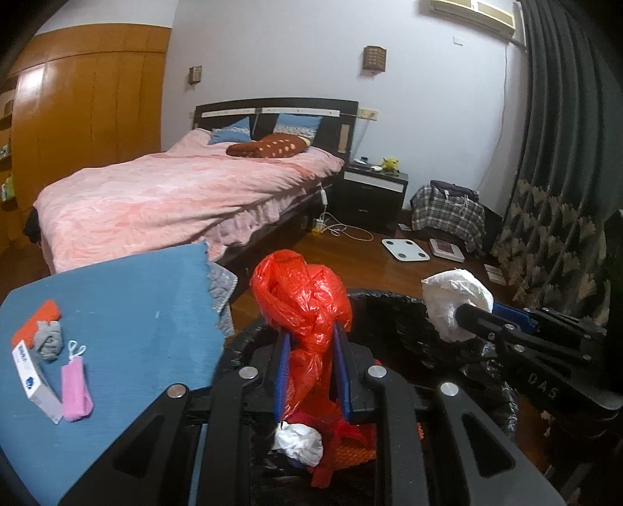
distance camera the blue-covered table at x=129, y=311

0.27 m.

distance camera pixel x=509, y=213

1.32 m.

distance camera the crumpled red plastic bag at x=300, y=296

0.11 m.

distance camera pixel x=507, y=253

1.38 m.

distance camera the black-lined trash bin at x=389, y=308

0.34 m.

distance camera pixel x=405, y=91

1.49 m.

